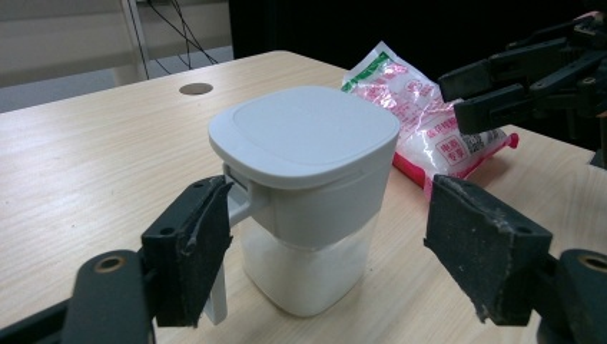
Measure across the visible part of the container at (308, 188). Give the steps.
Actual size ≈ 12.8 cm
Opposite edges: (293, 87), (344, 295)
Size in pixels = √((344 - 293)² + (295 - 87)²) = 214 px
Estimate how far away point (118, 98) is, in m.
0.432
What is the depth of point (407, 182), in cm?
29.9
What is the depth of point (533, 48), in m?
0.234
